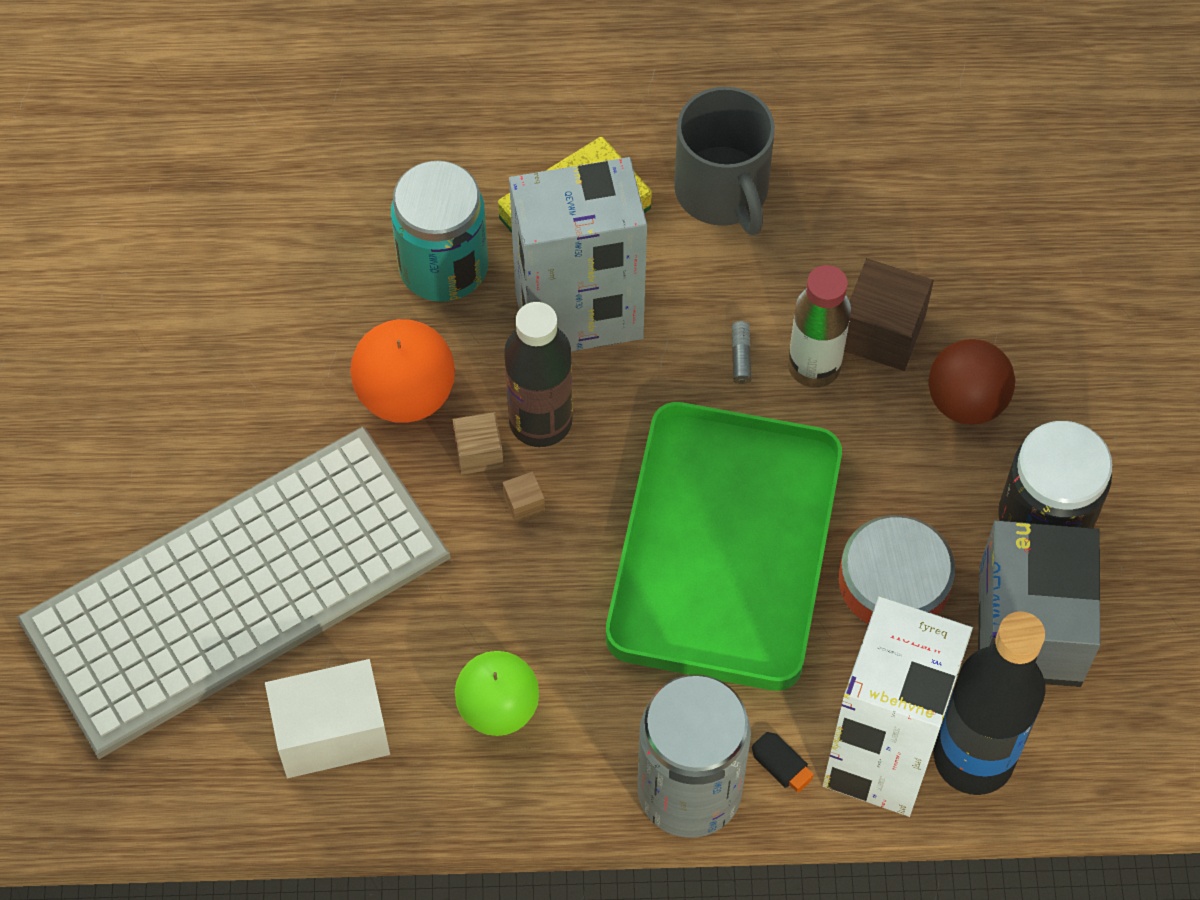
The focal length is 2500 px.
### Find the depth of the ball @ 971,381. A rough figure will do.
The range from the camera to the ball @ 971,381 is 1.9m.

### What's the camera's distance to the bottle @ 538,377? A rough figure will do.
The distance between the lens and the bottle @ 538,377 is 1.9m.

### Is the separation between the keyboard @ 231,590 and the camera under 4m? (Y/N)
Y

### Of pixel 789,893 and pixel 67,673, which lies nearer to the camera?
Of pixel 67,673 and pixel 789,893, the one nearer the lens is pixel 67,673.

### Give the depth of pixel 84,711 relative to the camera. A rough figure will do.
The range from the camera to pixel 84,711 is 1.8m.

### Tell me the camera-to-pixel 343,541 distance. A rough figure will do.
The camera sees pixel 343,541 at a depth of 1.9m.

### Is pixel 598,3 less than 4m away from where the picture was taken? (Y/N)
Y

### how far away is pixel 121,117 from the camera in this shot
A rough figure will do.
The camera is separated from pixel 121,117 by 2.1m.

